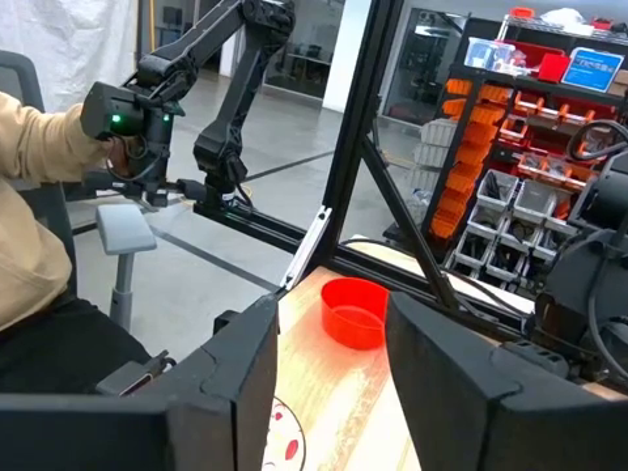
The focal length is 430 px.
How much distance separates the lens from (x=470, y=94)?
9.317 ft

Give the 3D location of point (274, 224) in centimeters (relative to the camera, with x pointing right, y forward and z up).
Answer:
(-8.3, 86.0, 2.3)

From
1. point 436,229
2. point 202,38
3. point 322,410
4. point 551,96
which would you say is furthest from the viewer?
point 436,229

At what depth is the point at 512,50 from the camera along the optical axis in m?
2.861

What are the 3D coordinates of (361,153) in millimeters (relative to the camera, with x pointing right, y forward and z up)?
(76, 693, 133)

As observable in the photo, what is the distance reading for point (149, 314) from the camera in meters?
1.923

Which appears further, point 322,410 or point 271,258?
point 271,258

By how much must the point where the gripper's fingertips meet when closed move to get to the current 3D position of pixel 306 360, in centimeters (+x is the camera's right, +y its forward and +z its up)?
(-1.4, 42.7, -14.0)

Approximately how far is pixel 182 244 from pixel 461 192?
75.22 inches

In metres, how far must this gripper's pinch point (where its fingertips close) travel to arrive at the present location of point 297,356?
0.453

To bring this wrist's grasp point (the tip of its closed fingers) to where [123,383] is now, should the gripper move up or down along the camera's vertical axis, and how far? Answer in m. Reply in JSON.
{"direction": "down", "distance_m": 0.115}

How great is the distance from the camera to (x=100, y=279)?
209.8 cm

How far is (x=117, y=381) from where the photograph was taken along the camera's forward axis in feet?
1.211

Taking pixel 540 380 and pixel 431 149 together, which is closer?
pixel 540 380

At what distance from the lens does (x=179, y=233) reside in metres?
2.723

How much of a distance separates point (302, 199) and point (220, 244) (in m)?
0.933

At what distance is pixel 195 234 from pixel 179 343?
3.572ft

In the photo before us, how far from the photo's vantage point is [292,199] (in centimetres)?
335.2

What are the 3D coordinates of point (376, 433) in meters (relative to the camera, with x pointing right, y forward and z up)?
(0.066, 0.455, -0.214)

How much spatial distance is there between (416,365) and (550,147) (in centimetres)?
270.4

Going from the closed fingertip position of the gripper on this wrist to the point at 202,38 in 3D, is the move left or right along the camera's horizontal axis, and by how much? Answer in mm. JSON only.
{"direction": "left", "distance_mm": 176}

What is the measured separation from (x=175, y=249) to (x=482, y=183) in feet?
6.193

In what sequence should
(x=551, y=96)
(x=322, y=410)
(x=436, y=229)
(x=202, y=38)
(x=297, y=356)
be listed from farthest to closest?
(x=436, y=229) > (x=551, y=96) > (x=202, y=38) > (x=297, y=356) > (x=322, y=410)

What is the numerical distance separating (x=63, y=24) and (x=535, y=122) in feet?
8.569

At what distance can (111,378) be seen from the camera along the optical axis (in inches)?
14.55

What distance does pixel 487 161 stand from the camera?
2.697m

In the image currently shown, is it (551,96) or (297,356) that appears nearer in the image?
(297,356)
